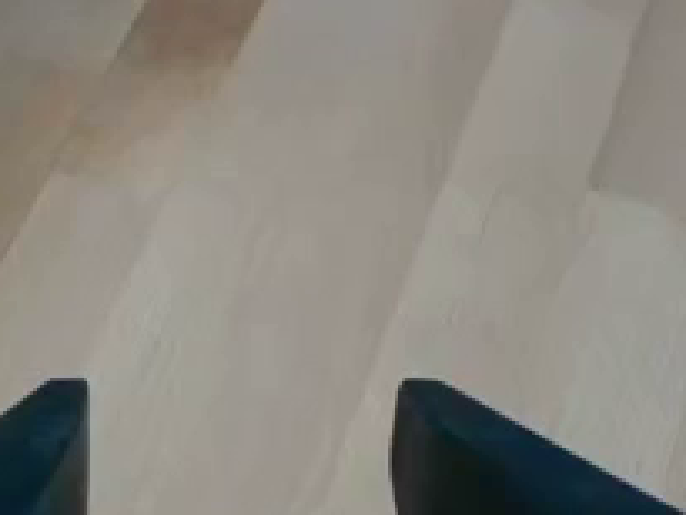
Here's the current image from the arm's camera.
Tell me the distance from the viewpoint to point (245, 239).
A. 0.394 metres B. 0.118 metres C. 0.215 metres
A

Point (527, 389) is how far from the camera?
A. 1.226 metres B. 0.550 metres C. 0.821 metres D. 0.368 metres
D

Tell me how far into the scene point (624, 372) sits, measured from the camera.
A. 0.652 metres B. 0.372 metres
B

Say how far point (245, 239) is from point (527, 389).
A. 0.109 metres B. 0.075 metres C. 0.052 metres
A

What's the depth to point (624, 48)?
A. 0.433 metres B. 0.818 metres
A

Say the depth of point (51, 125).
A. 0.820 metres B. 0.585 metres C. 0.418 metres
C

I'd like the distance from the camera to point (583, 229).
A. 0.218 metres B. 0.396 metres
B

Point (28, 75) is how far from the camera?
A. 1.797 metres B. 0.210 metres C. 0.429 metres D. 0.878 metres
C

